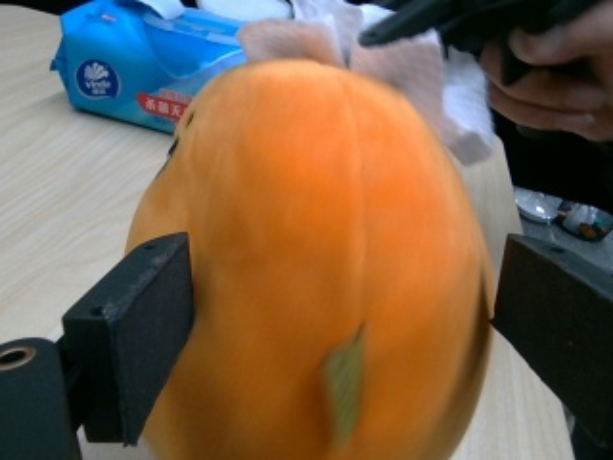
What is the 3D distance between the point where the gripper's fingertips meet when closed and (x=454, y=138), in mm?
62

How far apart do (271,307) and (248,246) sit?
0.013 meters

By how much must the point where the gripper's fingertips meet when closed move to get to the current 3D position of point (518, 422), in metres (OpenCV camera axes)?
(0.084, 0.083, 0.071)

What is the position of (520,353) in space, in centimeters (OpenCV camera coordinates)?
(4.7, 2.7, 9.1)

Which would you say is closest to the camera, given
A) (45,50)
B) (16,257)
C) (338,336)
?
(338,336)

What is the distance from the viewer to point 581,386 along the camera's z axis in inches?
2.94

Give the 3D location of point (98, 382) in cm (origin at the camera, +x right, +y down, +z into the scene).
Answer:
(-3.2, 2.3, 6.3)

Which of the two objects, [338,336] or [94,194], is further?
[94,194]

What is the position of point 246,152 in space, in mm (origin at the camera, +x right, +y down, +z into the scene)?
(-13, -16, 86)

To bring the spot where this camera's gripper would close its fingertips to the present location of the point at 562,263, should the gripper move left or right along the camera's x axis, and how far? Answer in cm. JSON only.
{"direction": "right", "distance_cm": 4.0}

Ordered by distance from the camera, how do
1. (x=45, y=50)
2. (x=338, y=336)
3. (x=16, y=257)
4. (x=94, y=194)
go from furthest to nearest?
(x=45, y=50), (x=94, y=194), (x=16, y=257), (x=338, y=336)

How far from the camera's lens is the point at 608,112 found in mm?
202

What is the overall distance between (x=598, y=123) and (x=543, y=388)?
5.32 inches

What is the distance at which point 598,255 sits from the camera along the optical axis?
144.4cm

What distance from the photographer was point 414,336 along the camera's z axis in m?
0.083

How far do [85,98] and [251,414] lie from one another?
1.010ft

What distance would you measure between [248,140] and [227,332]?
0.132ft

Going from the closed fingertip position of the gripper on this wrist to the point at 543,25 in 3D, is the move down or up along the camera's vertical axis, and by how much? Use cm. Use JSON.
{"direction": "up", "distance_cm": 7.2}

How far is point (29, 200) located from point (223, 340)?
0.706ft

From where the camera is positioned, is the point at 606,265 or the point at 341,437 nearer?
the point at 341,437

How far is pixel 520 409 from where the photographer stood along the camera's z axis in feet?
0.617

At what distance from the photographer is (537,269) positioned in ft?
0.282

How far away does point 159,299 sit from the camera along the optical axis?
0.250 feet

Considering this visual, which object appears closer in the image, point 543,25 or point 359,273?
point 359,273

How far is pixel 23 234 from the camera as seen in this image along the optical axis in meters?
0.221

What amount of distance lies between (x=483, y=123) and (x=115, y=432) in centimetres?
14.3

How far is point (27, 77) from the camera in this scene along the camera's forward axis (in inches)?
14.04
